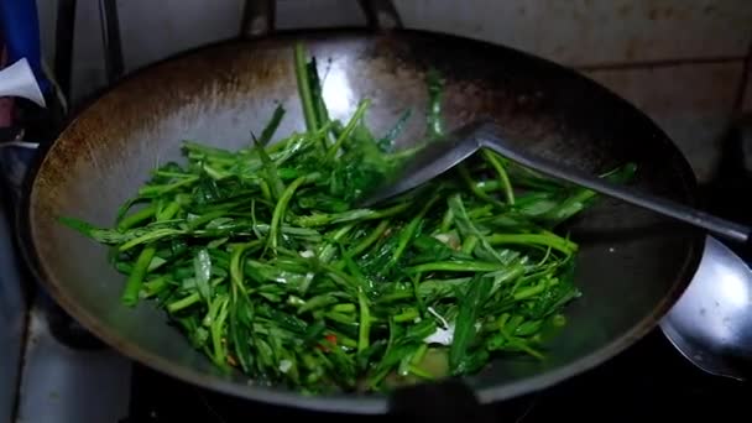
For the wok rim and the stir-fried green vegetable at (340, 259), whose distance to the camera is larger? The stir-fried green vegetable.
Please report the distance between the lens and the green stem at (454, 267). About 77.6 centimetres.
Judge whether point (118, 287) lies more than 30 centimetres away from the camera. Yes.
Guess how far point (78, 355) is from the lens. About 94.5 centimetres.
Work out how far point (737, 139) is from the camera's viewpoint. About 105.0 centimetres.
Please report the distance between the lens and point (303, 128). About 87.6 centimetres.
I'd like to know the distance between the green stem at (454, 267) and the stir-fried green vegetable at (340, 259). About 6.5 centimetres.
